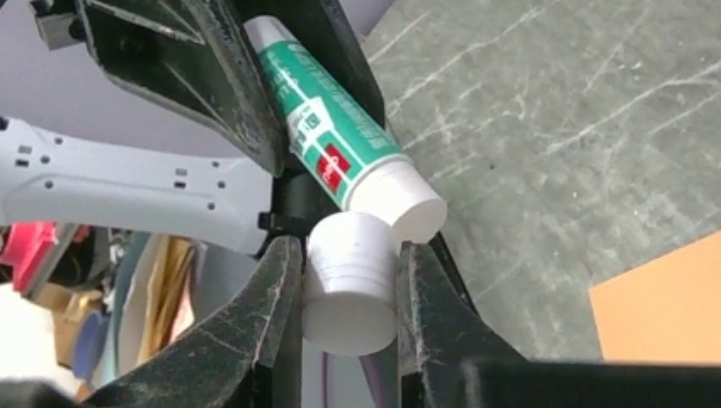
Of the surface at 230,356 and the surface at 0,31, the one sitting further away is the surface at 0,31.
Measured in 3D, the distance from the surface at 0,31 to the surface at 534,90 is 20.1 inches.
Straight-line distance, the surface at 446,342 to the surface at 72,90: 30.2 inches.
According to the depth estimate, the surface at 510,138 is 23.5 inches from the camera.
